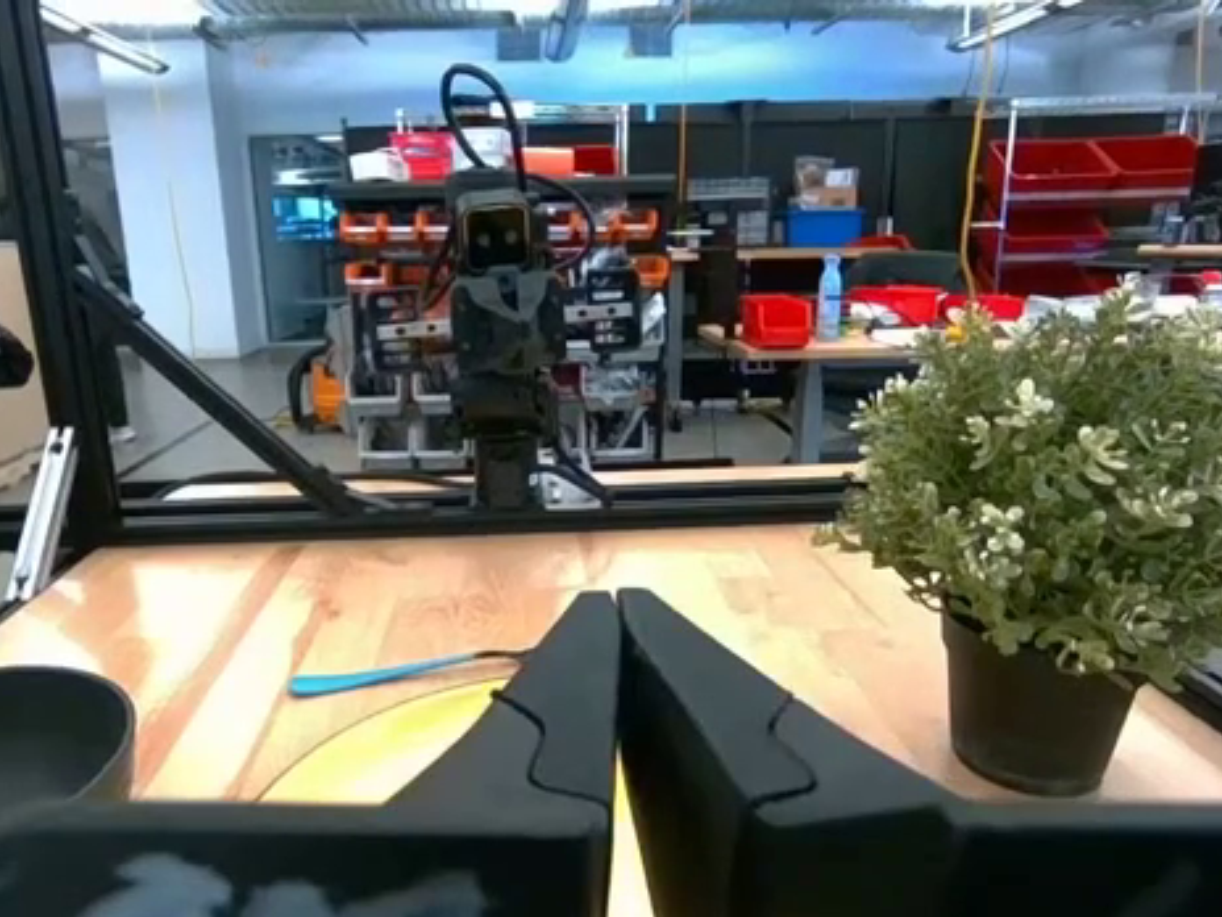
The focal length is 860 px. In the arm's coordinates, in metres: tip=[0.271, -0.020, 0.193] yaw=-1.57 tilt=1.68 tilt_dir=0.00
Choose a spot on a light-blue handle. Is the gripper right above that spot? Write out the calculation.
Light-blue handle: at (309, 686)
Going straight down, the gripper lands: below the picture
Offset right in the picture ≈ -0.141 m
Offset up in the picture ≈ 0.344 m
Picture right, in the arm's axes = (cos(yaw), sin(yaw)) = (cos(-1.57), sin(-1.57)) = (0.001, -1.000)
Picture up, in the arm's axes = (-sin(yaw), cos(yaw)) = (1.000, 0.001)
Move = offset right × picture right + offset up × picture up = -0.141 × (0.001, -1.000) + 0.344 × (1.000, 0.001) = (0.344, 0.141) m
Target = tip + move = (0.271, -0.020) + (0.344, 0.141) = (0.615, 0.121) m
Distance to move = √(0.344² + 0.141²) = 0.372 m
Lined up (within 0.02 m)? 0.372 ≥ 0.02, so no
